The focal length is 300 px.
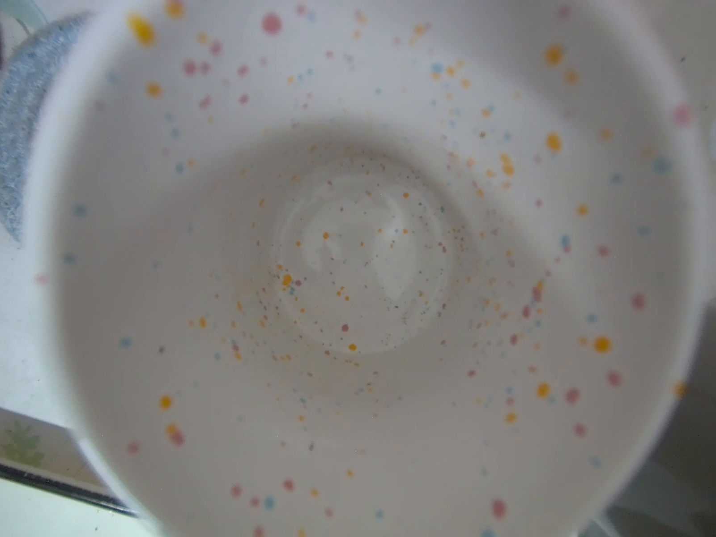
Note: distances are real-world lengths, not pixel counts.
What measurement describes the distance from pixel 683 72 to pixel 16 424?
36.3 cm

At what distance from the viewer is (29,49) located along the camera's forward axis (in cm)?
13.9

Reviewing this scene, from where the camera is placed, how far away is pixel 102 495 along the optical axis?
14.2 centimetres

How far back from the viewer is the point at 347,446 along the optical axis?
3.07 inches

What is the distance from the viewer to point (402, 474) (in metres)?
0.069

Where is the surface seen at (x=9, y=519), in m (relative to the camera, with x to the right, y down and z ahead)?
(-0.188, 0.126, 0.158)

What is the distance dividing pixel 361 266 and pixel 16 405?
194mm

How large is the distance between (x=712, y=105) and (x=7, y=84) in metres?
0.314

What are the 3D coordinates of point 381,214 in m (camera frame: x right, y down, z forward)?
(0.010, -0.021, 0.128)

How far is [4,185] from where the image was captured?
0.144m

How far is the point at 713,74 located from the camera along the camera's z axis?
0.137 meters

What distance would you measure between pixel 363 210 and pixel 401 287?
0.035 meters

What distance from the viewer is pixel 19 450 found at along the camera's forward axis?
158mm

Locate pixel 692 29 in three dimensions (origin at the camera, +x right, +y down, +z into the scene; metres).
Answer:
(0.147, -0.098, 0.136)

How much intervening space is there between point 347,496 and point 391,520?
11 mm

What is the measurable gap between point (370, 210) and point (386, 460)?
3.41 inches

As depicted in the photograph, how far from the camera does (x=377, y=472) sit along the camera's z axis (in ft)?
0.242

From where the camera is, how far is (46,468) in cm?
15.3
